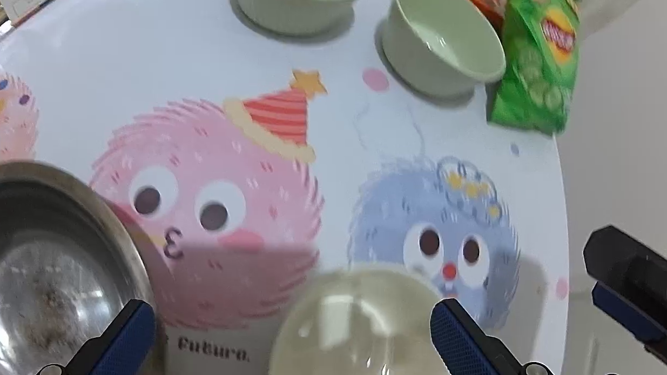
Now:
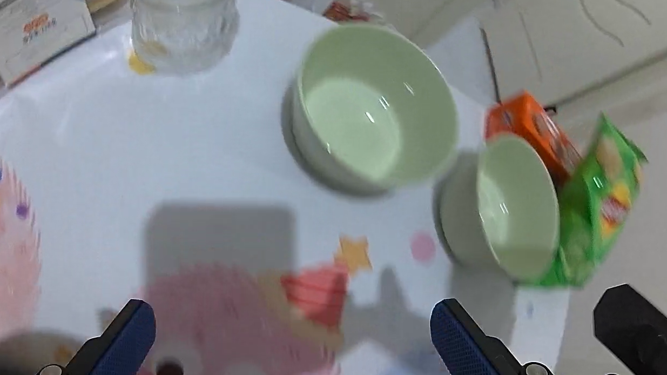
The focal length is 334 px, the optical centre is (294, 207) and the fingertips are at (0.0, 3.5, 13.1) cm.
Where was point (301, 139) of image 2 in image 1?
[245, 4]
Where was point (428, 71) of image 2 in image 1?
out of view
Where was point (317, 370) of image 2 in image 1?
[294, 184]
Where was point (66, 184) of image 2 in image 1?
[61, 72]
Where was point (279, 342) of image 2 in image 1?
[250, 157]
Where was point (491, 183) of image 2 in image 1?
[426, 29]
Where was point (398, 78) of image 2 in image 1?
out of view
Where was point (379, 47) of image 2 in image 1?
out of view
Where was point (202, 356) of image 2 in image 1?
[177, 178]
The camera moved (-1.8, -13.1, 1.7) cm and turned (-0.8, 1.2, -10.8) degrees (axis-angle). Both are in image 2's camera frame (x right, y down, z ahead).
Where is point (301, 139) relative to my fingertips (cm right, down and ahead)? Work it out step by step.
Match in image 1: (245, 4)
Lens distortion: too large to triangulate
Depth ≈ 20.2 cm
Right of the camera = (x − centre x) × depth ÷ focal length = (301 − 294) × 20.2 ÷ 334 = 0.4 cm
Down from the camera = (y − centre y) × depth ÷ focal length = (139 − 207) × 20.2 ÷ 334 = -4.1 cm
From the fingertips = (right, down, depth) − fingertips = (0.4, -4.1, 20.2) − (0.0, 3.5, 13.1) = (0.4, -7.6, 7.1) cm
Would the fingertips close on that exact spot? no
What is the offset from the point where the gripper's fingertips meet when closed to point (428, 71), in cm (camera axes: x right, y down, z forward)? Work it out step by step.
Match in image 1: out of view, so can't triangulate
Depth ≈ 21.0 cm
Right of the camera ≈ 9.5 cm
Down from the camera ≈ -9.7 cm
From the fingertips = (right, down, depth) − fingertips = (9.5, -9.7, 21.0) − (0.0, 3.5, 13.1) = (9.5, -13.2, 7.9) cm
Would the fingertips close on that exact spot? no
